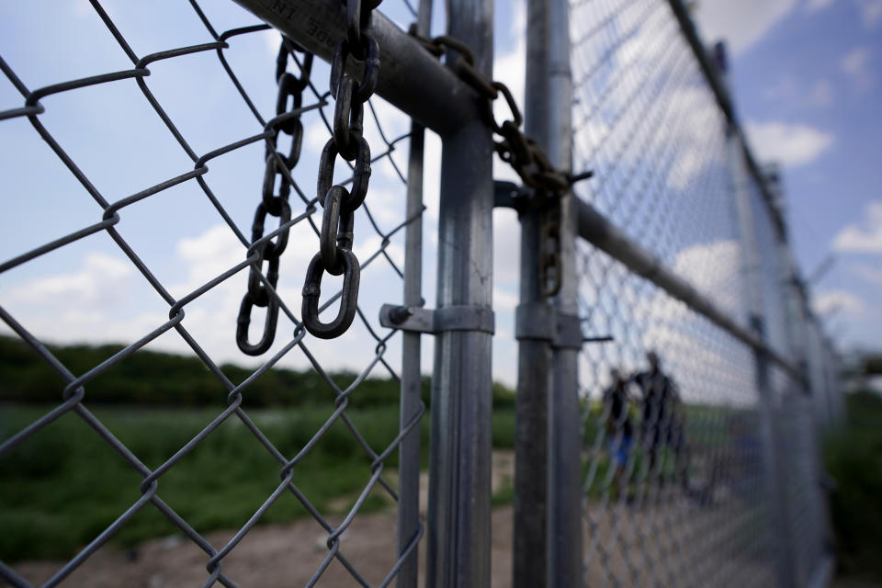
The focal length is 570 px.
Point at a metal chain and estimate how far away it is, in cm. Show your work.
Position in the image: (275, 203)
Opposite edges: (253, 355), (297, 46)
Span in the image = √((297 - 253)² + (355 - 46)²) = 312 px
Physical span ≈ 23.7 cm
Depth = focal length × physical span / span in the image = 570 × 23.7 / 312 = 43.3 cm
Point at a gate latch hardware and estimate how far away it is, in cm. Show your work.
Position in the image: (437, 319)
Opposite edges: (379, 317), (495, 320)
Span in the image = √((495 - 379)² + (320 - 317)²) = 116 px
Physical span ≈ 9.6 cm
Depth = focal length × physical span / span in the image = 570 × 9.6 / 116 = 47.2 cm
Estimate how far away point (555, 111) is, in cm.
62.3
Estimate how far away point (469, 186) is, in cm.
49.0
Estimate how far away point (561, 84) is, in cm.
62.9
